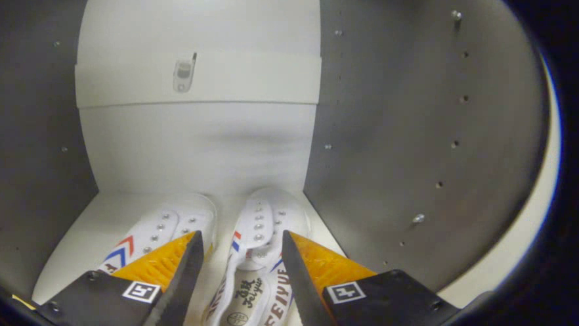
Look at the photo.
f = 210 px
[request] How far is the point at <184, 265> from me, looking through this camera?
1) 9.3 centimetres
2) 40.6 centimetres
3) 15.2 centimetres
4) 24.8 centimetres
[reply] 1
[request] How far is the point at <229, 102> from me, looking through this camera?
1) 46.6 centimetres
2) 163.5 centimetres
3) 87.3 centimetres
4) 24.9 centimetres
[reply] 4
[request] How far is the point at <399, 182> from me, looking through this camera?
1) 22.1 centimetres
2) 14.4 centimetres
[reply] 2
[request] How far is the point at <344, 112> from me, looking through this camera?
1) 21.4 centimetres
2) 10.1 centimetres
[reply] 1
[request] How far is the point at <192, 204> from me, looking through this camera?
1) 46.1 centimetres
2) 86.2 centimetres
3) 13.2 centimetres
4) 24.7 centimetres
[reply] 4
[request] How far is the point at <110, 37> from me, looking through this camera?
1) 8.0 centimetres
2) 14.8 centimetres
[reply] 2
